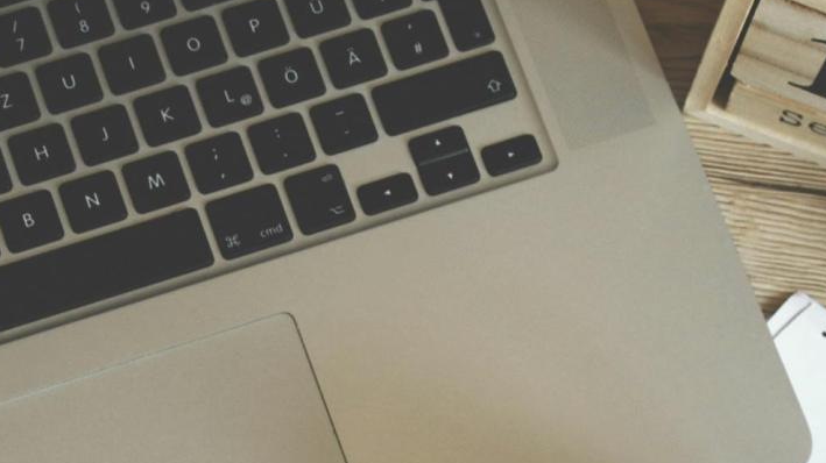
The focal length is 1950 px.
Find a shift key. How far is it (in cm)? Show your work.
Position in the image: (445, 93)
Opposite edges: (378, 112), (510, 75)
Span in the image = √((510 − 378)² + (112 − 75)²) = 137 px
True span ≈ 3.7 cm
Distance from the camera = focal length × true span / span in the image = 1950 × 3.7 / 137 = 52.7 cm
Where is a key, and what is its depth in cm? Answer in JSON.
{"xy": [47, 286], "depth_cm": 52.6}
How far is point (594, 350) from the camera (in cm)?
51.7
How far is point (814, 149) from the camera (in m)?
0.55
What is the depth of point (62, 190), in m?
0.53
